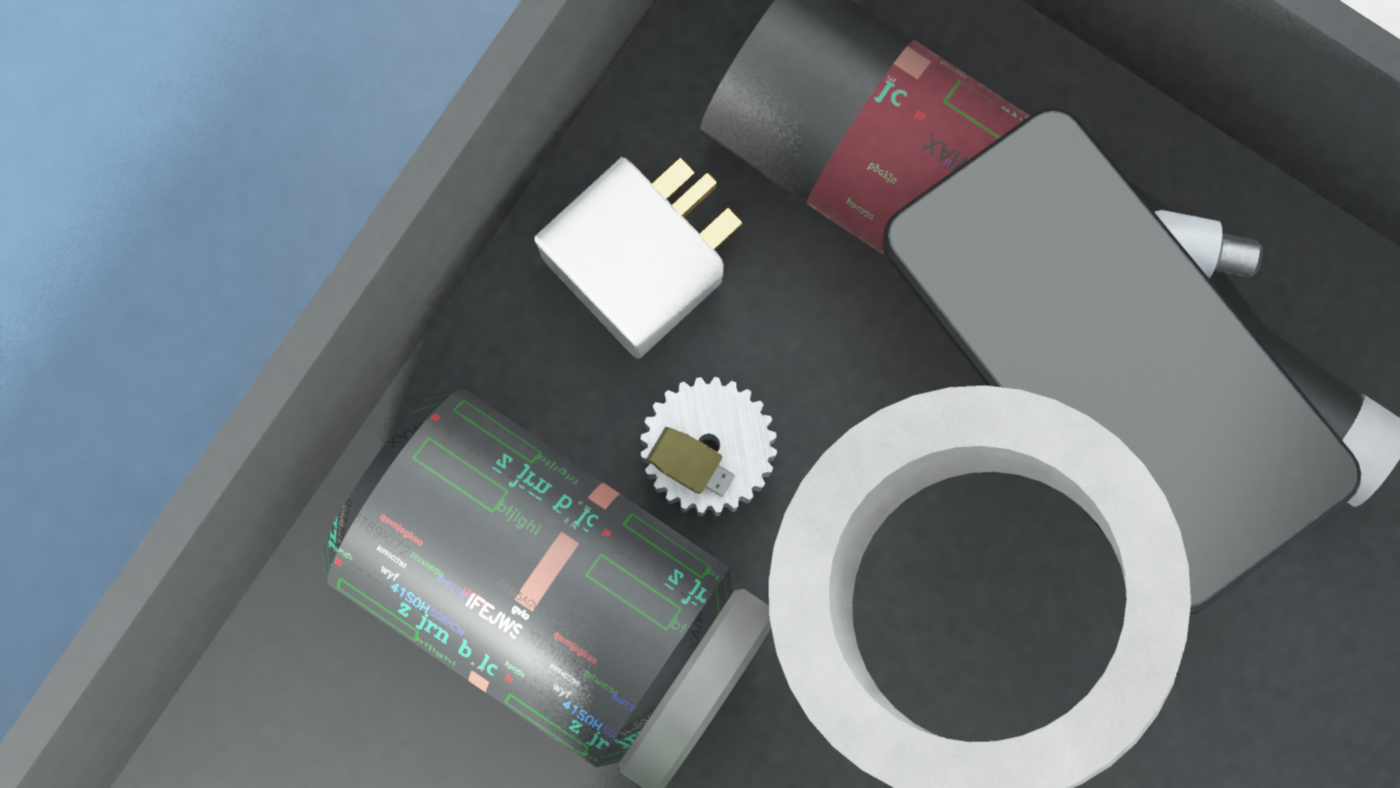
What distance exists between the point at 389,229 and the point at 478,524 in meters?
0.092

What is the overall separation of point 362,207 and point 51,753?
0.692 ft

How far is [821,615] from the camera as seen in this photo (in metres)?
0.581

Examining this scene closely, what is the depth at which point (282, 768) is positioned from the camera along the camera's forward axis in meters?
0.702

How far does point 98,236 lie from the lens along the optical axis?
28.48 inches

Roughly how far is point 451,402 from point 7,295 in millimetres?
165

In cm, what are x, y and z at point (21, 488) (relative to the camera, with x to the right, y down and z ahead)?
(-21.6, 3.0, 71.4)

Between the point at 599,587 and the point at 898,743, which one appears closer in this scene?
the point at 898,743

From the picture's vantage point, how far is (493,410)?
67.3cm

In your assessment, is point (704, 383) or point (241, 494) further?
point (704, 383)

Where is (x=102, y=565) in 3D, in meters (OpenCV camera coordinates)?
(-0.190, 0.054, 0.712)

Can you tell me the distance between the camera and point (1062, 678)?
2.319 ft

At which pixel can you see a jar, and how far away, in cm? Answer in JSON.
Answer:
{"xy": [544, 587], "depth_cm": 63.8}

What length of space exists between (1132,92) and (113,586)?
1.173 ft

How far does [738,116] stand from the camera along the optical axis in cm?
67.7

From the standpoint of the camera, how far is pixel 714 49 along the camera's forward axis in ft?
2.391

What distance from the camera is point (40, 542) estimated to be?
712mm

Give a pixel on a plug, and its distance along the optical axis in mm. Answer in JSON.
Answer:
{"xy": [637, 251], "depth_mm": 676}

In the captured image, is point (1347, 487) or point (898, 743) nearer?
point (898, 743)
